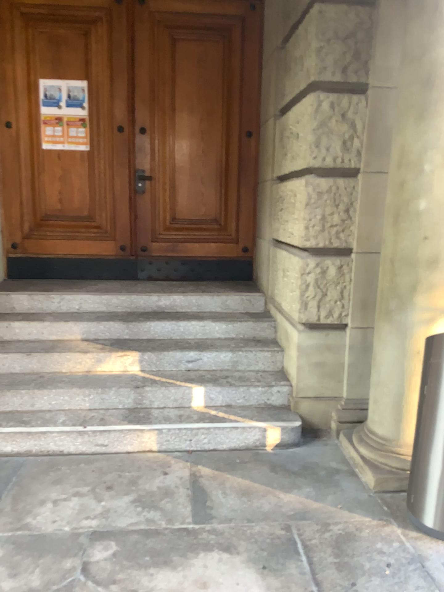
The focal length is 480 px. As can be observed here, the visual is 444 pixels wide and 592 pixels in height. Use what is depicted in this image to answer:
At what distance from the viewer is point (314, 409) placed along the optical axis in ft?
11.1

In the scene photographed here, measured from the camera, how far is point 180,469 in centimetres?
283

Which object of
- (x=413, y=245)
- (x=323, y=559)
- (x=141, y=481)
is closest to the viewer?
(x=323, y=559)

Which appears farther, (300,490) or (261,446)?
(261,446)

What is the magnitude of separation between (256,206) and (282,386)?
1.92 metres

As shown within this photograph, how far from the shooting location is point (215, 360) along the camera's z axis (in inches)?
145

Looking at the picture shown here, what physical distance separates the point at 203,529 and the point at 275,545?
0.35m

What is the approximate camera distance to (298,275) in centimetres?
330

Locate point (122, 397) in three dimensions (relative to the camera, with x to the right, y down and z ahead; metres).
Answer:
(-0.68, 0.75, 3.34)

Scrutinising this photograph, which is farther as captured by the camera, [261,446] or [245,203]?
[245,203]

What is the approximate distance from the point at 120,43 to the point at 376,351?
3545mm

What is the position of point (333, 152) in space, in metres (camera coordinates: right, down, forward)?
(0.72, -0.88, 3.12)

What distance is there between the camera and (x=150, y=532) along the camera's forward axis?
2283mm

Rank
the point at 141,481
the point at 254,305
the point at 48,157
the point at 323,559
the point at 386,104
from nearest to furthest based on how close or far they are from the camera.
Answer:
the point at 323,559 < the point at 141,481 < the point at 386,104 < the point at 254,305 < the point at 48,157

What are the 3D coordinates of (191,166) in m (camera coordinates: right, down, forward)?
(-0.28, -1.19, 4.66)

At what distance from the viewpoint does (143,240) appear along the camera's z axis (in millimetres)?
4754

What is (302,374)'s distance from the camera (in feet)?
11.1

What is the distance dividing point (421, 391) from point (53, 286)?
327 cm

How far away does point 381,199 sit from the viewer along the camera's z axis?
3102 mm

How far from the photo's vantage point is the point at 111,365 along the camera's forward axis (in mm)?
3557

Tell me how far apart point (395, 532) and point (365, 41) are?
2.78 m

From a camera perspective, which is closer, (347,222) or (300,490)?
(300,490)

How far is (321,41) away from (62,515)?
123 inches
